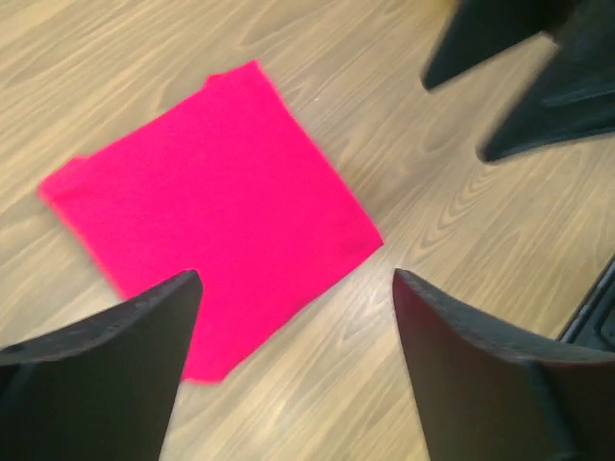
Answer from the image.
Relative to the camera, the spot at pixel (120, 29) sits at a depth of 35.7 cm.
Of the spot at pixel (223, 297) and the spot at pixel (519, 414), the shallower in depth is the spot at pixel (519, 414).
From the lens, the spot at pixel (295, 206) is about 35.6 cm away.
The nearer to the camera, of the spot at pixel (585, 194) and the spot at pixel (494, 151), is the spot at pixel (494, 151).
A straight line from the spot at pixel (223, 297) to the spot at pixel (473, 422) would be 27.0 cm long.
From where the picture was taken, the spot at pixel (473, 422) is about 7.9 cm away.
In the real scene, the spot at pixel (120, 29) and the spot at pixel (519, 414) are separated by 43.1 cm, point to point.
